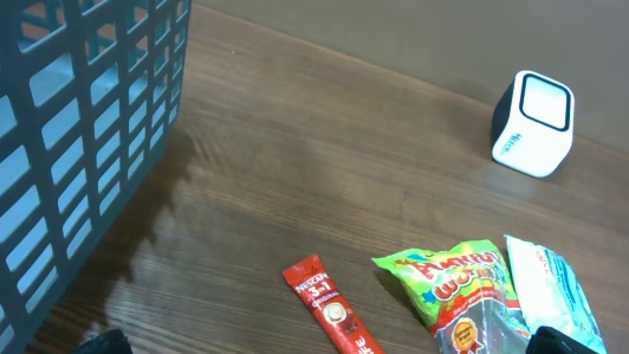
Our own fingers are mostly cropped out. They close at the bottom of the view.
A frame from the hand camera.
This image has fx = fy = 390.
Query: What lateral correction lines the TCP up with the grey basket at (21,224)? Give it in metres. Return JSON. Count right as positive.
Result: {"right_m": -0.135}
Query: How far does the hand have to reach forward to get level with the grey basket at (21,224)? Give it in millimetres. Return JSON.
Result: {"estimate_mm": 76}
